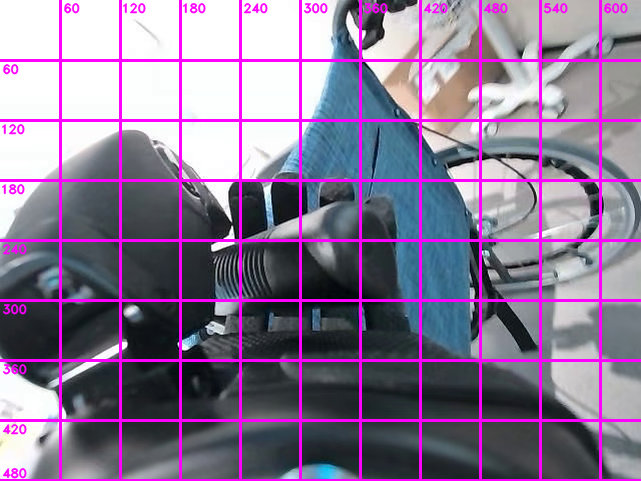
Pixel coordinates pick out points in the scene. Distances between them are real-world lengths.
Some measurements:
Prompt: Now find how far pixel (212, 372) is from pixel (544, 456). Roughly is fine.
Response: 6 cm

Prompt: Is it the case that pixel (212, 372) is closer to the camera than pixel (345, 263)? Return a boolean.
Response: True

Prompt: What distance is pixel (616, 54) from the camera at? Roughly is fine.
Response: 106 cm

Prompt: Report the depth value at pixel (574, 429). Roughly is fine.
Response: 4 cm

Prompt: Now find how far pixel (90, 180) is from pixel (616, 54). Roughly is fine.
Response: 165 cm

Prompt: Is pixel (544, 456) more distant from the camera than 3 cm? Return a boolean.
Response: True

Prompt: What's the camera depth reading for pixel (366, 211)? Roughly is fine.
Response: 10 cm

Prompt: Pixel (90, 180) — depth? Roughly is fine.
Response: 7 cm

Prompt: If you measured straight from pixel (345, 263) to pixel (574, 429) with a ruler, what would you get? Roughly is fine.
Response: 6 cm

